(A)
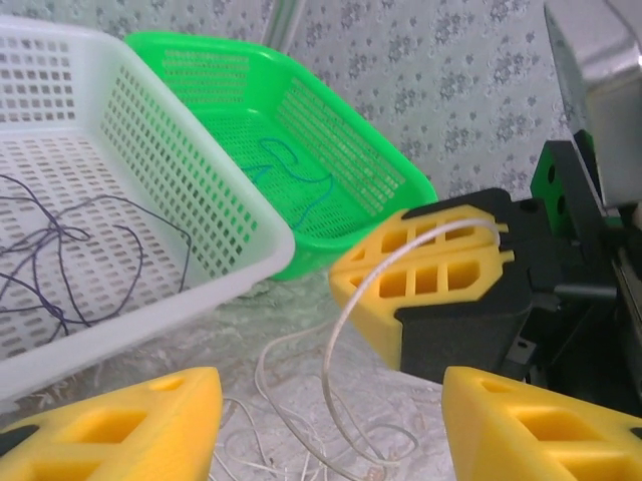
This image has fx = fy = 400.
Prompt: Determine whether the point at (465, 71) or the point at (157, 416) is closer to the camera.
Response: Of the point at (465, 71) and the point at (157, 416), nearest the camera position is the point at (157, 416).

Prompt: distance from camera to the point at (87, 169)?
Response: In this image, the depth of the point at (87, 169) is roughly 0.404m.

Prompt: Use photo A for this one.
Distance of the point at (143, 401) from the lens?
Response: From the lens, the point at (143, 401) is about 0.073m away.

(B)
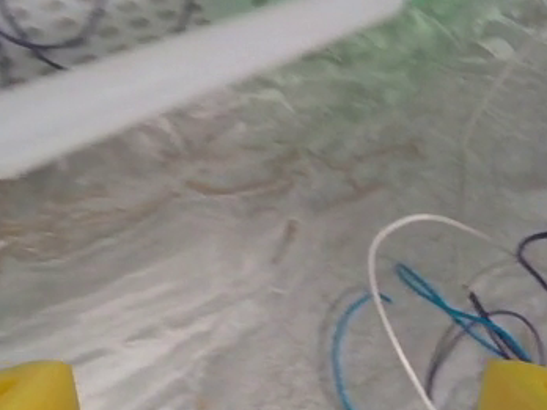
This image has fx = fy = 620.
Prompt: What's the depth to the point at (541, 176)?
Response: Relative to the camera, the point at (541, 176) sits at a depth of 0.375m.

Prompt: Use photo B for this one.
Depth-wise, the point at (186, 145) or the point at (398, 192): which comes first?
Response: Between the point at (398, 192) and the point at (186, 145), the nearer to the camera turns out to be the point at (186, 145).

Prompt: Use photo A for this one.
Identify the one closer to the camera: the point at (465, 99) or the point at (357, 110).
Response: Between the point at (465, 99) and the point at (357, 110), the lens is nearest to the point at (465, 99).

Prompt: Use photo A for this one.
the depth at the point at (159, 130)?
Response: Measured from the camera, the point at (159, 130) is 0.380m away.

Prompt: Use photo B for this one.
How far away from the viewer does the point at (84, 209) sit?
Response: In camera coordinates, the point at (84, 209) has a depth of 0.229m.

